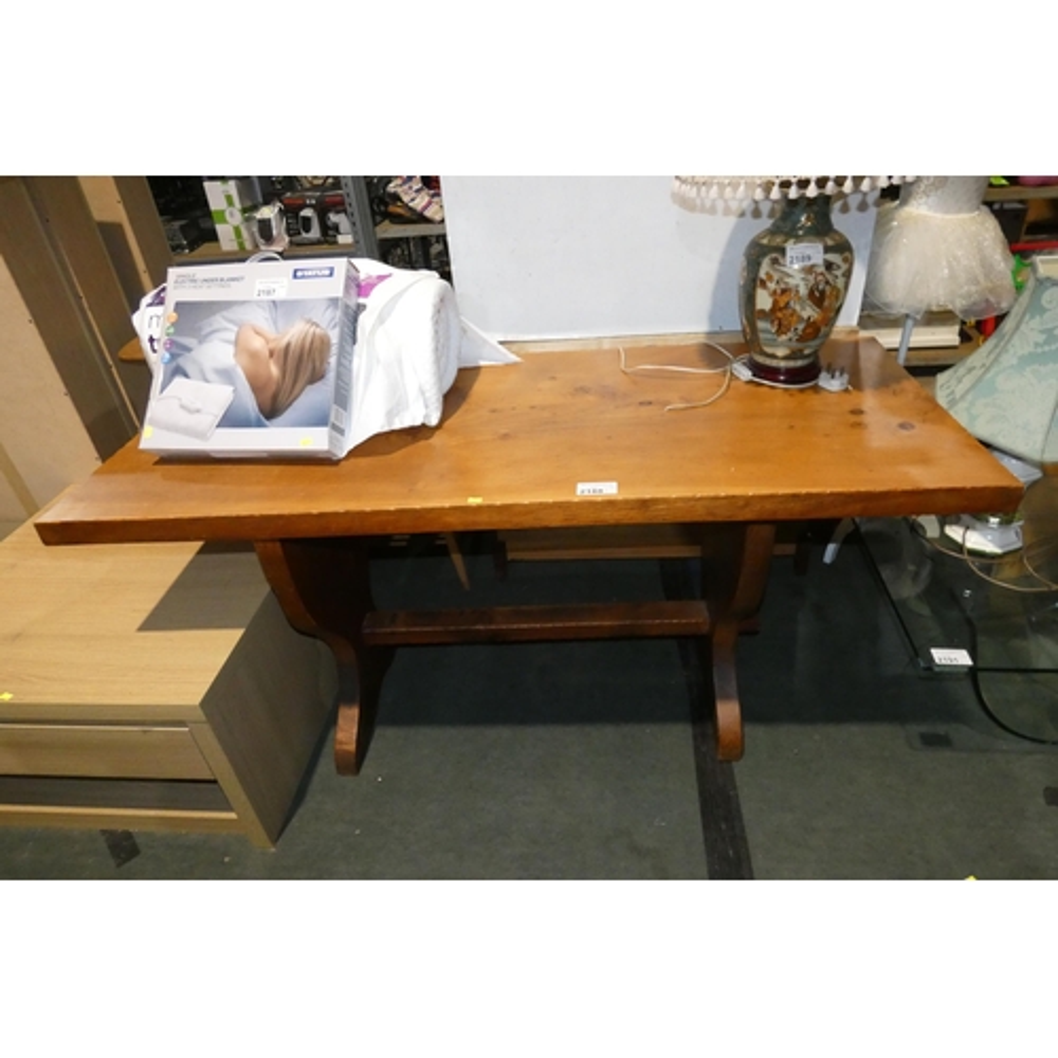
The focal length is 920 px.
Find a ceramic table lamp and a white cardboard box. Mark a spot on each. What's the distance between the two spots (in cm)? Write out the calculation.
Ceramic table lamp: pixel (788, 265), depth ≈ 136.9 cm
White cardboard box: pixel (254, 360), depth ≈ 135.9 cm
Difference in the image plane ≈ 80.7 cm
Depth difference = 136.9 − 135.9 = 1.0 cm
Straight-line distance = √(difference in the image plane² + depth difference²) = √(80.7² + 1.0²) = 80.7 cm
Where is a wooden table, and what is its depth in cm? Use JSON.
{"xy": [544, 481], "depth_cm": 130.1}
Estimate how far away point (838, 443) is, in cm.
134.3
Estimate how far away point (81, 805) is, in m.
1.635
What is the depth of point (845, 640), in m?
1.893
